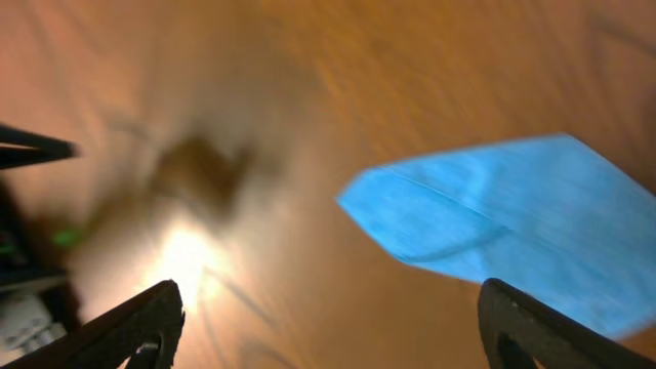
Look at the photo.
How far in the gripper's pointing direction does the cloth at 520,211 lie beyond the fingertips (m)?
0.21 metres

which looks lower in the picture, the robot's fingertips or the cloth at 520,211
the robot's fingertips

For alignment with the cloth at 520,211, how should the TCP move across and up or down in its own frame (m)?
0.19 metres to the right, then 0.09 metres down

